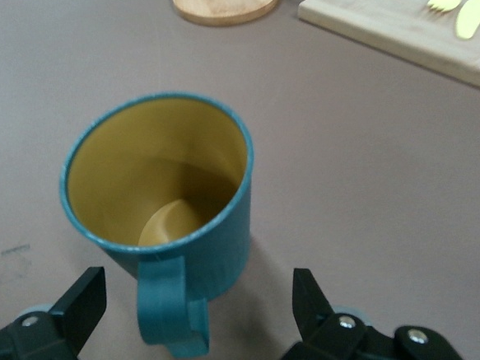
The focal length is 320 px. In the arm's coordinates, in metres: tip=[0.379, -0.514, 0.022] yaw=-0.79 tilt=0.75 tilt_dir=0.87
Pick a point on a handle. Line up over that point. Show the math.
Handle: at (171, 320)
Spot straight below the gripper: (199, 286)
Offset right in the image ≈ -0.002 m
Offset up in the image ≈ -0.026 m
Image right, in the arm's axes = (cos(yaw), sin(yaw)) = (cos(-0.79), sin(-0.79)) = (0.704, -0.710)
Image up, in the arm's axes = (-sin(yaw), cos(yaw)) = (0.710, 0.704)
Move = offset right · image right + offset up · image up = -0.002 · (0.704, -0.710) + (-0.026) · (0.710, 0.704) = (-0.020, -0.017) m
Target = tip + move = (0.379, -0.514) + (-0.020, -0.017) = (0.359, -0.531) m
Distance to move = √((-0.020)² + (-0.017)²) = 0.026 m
Lined up before moving (within 0.02 m)? 0.026 ≥ 0.02, so no
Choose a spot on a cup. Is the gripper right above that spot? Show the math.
Cup: at (155, 189)
Spot straight below the gripper: (199, 286)
Offset right in the image ≈ -0.030 m
Offset up in the image ≈ 0.062 m
Image right, in the arm's axes = (cos(yaw), sin(yaw)) = (cos(-0.79), sin(-0.79)) = (0.704, -0.710)
Image up, in the arm's axes = (-sin(yaw), cos(yaw)) = (0.710, 0.704)
Move = offset right · image right + offset up · image up = -0.030 · (0.704, -0.710) + 0.062 · (0.710, 0.704) = (0.023, 0.065) m
Target = tip + move = (0.379, -0.514) + (0.023, 0.065) = (0.402, -0.449) m
Distance to move = √(0.023² + 0.065²) = 0.069 m
Lined up (within 0.02 m)? 0.069 ≥ 0.02, so no
